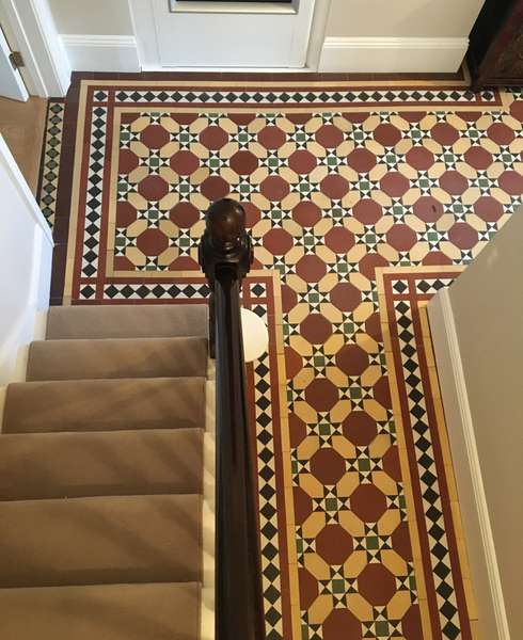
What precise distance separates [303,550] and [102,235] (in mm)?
1436

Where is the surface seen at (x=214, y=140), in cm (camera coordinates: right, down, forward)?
(-21, -79, 277)

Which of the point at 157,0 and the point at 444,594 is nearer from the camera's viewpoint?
the point at 444,594

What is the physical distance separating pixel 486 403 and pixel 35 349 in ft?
4.90

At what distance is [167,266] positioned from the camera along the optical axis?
2.52m

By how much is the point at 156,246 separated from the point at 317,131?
90 centimetres

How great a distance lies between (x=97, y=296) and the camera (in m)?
2.46

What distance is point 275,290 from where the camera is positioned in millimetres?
2492

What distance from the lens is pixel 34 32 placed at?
2.52m

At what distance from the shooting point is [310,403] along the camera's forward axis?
7.61 ft

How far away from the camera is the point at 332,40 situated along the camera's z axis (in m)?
2.77

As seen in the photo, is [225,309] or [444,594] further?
[444,594]

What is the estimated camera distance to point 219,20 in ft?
8.86

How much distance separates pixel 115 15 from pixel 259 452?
1.88m

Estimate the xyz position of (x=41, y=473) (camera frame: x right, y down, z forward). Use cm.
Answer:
(-58, 41, 167)

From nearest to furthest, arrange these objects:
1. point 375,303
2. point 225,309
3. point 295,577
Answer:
point 225,309 → point 295,577 → point 375,303

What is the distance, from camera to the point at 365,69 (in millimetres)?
2898

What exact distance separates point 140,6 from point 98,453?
1.92 metres

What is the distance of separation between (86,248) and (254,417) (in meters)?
0.96

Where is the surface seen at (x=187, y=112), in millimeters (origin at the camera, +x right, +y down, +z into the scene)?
(-330, -925, 2814)

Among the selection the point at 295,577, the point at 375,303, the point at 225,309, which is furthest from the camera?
the point at 375,303

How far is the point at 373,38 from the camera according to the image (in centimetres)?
278
